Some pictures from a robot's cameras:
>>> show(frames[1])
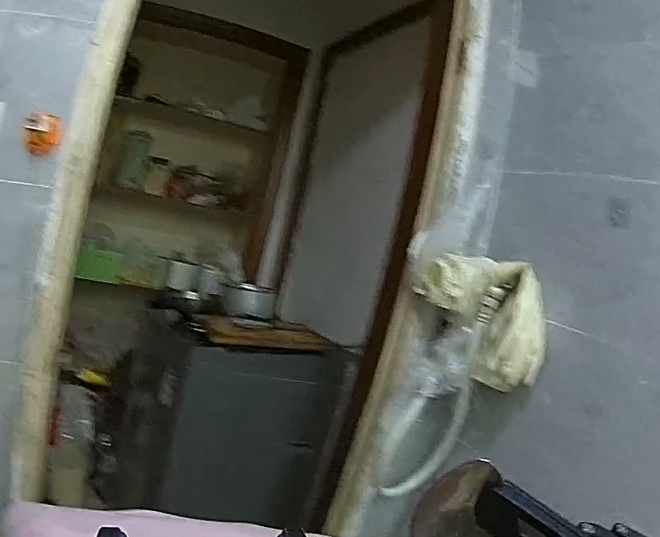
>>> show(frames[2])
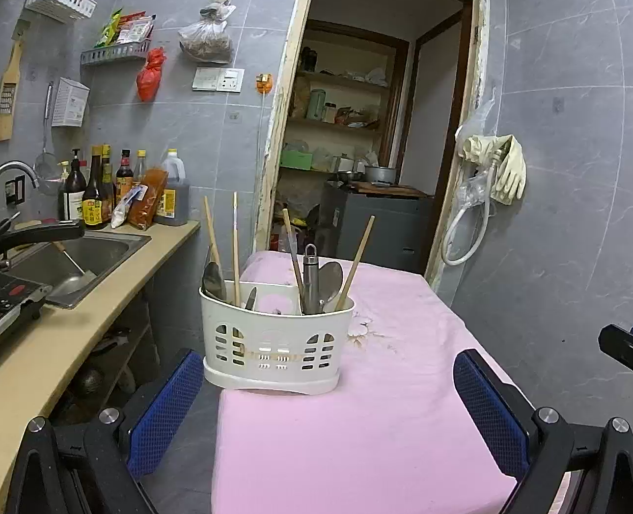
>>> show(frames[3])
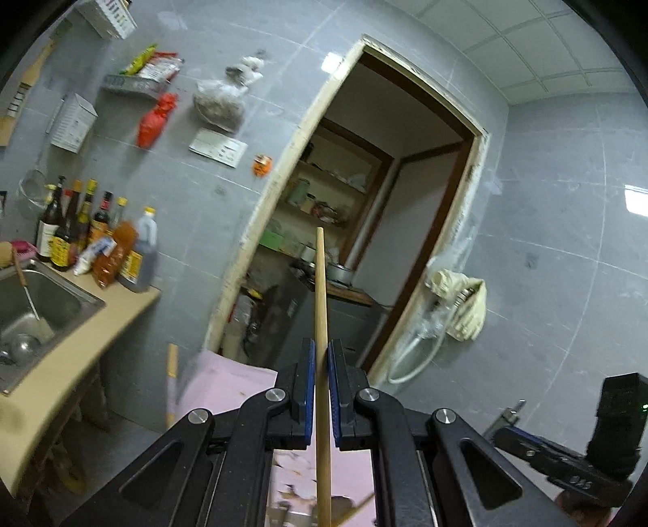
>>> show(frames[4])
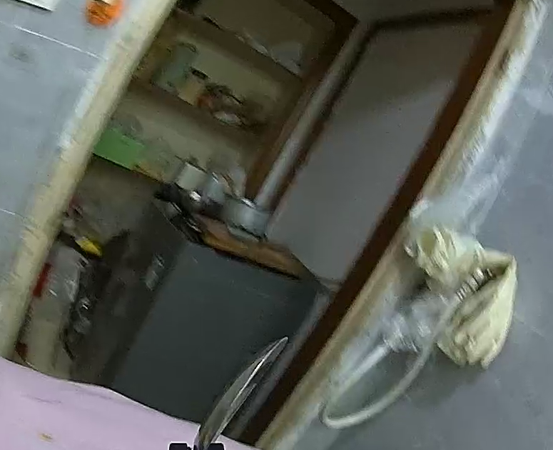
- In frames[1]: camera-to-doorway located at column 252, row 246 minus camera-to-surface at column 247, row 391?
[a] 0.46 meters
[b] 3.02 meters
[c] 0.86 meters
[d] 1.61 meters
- c
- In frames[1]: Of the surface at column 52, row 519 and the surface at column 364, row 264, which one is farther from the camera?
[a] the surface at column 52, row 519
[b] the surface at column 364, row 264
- b
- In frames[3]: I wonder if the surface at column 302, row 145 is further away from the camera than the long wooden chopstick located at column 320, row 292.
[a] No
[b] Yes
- b
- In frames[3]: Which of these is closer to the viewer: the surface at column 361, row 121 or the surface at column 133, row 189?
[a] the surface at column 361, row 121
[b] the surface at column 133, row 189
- b
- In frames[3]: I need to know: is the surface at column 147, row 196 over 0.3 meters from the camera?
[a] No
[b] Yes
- b
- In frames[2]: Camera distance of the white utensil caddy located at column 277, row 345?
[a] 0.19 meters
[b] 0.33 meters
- b
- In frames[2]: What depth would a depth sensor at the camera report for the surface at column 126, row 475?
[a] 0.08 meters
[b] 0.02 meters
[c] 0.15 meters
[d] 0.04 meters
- d
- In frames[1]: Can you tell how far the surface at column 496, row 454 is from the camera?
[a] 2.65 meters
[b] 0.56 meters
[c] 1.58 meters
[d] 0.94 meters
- d
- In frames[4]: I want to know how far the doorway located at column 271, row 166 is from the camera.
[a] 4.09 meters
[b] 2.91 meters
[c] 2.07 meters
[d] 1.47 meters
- c
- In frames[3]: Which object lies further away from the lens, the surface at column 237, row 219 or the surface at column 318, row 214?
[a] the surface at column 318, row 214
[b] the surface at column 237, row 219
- a
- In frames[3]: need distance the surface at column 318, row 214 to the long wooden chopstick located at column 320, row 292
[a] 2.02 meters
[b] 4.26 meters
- a
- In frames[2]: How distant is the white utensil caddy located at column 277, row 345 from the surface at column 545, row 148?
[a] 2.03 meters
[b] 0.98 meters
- b
